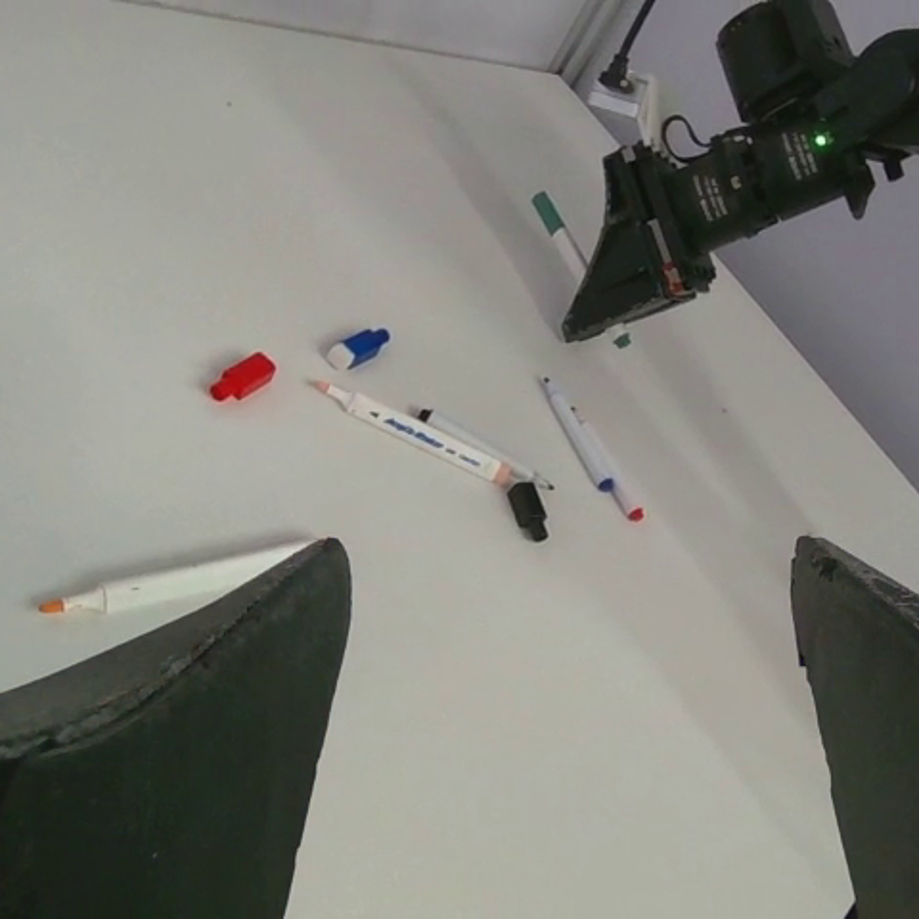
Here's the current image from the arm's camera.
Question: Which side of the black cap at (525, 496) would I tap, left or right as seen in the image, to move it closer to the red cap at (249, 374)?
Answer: Right.

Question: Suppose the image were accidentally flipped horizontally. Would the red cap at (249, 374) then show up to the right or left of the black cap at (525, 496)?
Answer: Right.

